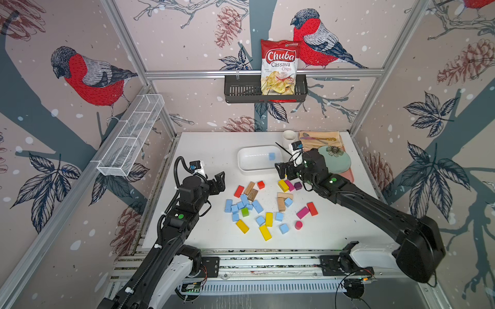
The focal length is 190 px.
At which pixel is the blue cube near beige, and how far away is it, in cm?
(288, 202), 89.7 cm
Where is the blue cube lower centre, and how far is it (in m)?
(260, 220), 0.852 m
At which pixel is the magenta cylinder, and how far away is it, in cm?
(298, 225), 83.0 cm
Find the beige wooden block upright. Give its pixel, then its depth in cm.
(280, 200), 90.5 cm
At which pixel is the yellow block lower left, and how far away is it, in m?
(241, 225), 0.850 m
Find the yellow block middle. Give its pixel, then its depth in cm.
(270, 216), 87.1 cm
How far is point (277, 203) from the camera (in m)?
0.919
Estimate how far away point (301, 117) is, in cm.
119.6
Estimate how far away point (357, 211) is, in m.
0.518
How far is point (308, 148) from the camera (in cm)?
112.5
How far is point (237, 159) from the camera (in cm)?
101.5
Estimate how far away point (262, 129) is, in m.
1.253
